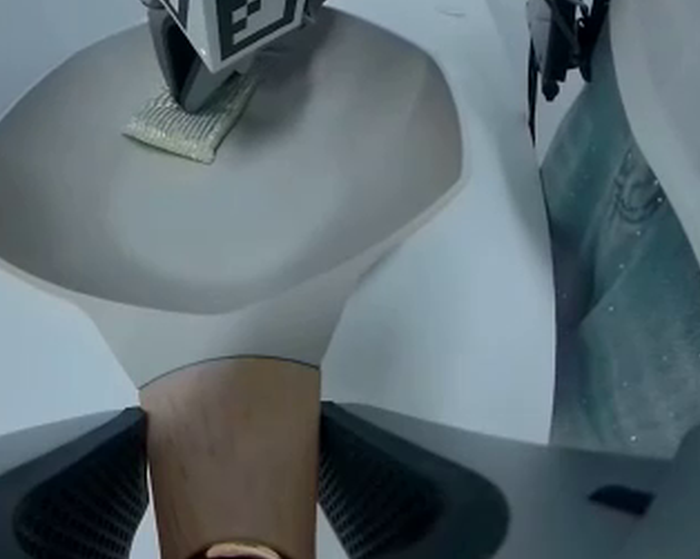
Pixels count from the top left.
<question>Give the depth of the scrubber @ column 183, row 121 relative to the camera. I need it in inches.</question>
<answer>9.9</answer>
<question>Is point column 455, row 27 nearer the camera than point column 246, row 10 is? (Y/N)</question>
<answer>N.</answer>
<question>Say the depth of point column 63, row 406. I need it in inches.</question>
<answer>5.9</answer>
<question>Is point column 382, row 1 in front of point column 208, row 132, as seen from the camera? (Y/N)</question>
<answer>N.</answer>
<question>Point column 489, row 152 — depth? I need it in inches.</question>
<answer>12.0</answer>
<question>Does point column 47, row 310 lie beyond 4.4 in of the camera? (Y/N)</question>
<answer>Y.</answer>
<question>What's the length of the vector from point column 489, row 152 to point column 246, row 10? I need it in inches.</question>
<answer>9.6</answer>
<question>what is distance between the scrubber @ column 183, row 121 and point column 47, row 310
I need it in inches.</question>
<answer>7.8</answer>
